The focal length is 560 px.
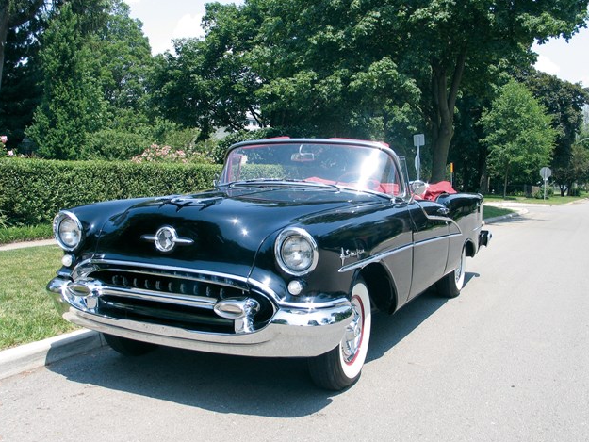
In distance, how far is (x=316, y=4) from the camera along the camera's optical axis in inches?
769

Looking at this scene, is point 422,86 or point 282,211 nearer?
point 282,211

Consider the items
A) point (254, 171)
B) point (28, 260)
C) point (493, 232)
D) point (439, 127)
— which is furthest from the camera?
point (439, 127)

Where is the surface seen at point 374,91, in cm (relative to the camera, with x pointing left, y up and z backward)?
(-270, 436, -1894)

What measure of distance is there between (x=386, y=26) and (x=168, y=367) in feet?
55.4

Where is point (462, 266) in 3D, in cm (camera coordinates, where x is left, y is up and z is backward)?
(-215, -58, -719)

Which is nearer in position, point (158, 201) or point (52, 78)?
point (158, 201)

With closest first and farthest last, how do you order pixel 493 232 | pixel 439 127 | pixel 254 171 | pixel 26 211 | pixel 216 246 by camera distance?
pixel 216 246, pixel 254 171, pixel 26 211, pixel 493 232, pixel 439 127

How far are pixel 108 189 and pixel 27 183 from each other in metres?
1.80

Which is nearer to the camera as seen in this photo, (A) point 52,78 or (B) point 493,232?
(B) point 493,232

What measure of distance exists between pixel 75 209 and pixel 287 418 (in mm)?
2145

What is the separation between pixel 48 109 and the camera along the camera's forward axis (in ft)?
73.5

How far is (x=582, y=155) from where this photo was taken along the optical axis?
61109 millimetres

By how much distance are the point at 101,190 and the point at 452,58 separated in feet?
48.1

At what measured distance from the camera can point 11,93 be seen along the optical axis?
28361mm

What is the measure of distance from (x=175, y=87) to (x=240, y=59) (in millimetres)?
4566

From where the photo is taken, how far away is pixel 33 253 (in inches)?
337

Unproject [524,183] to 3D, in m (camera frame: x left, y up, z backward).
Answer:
(-23.55, 3.86, -57.47)

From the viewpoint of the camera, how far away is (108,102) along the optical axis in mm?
47372

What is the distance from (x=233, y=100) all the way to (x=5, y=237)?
76.9 feet

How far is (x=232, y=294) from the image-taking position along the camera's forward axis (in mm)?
3293

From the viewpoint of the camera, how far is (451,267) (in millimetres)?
6074

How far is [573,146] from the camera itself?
199ft
